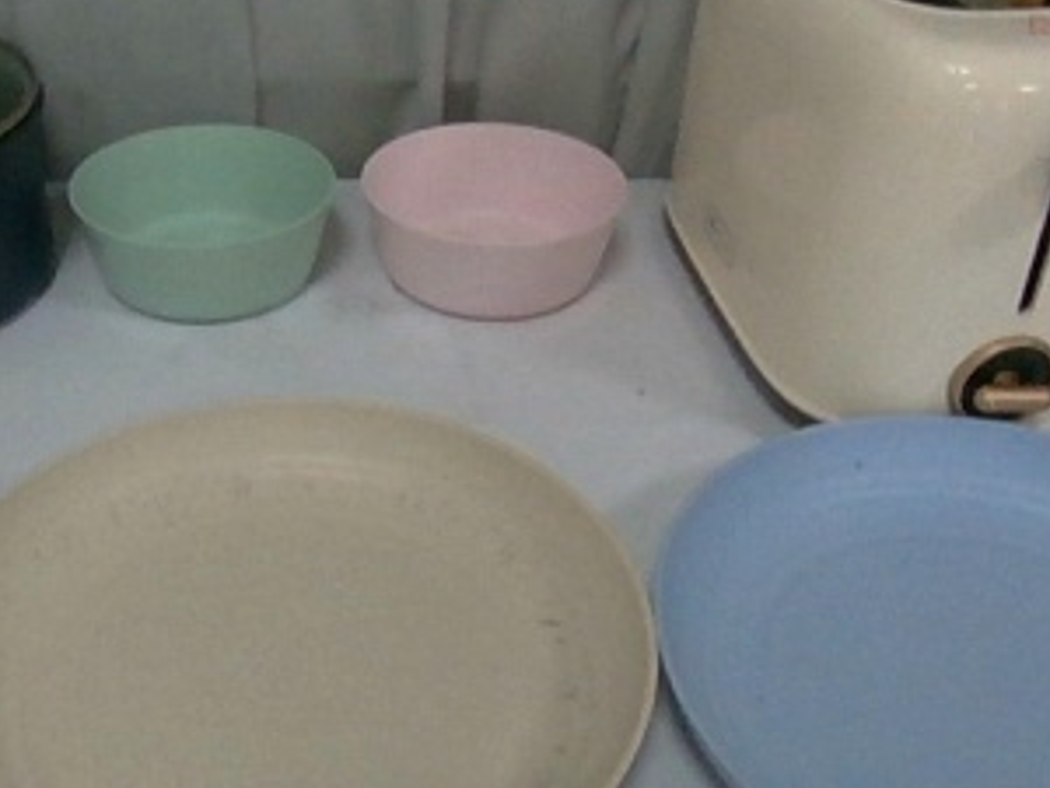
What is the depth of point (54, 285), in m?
0.629
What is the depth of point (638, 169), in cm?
68.8
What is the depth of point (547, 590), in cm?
44.5
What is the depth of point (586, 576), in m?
0.440
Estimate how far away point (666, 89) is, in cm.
64.7
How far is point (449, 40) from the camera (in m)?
0.643
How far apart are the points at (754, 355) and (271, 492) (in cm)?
20.6
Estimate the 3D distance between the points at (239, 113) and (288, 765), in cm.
38.2
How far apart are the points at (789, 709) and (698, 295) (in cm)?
23.6
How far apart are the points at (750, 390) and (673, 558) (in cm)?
14.1
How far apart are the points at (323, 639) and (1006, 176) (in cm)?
27.6
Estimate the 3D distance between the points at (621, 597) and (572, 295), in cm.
23.9
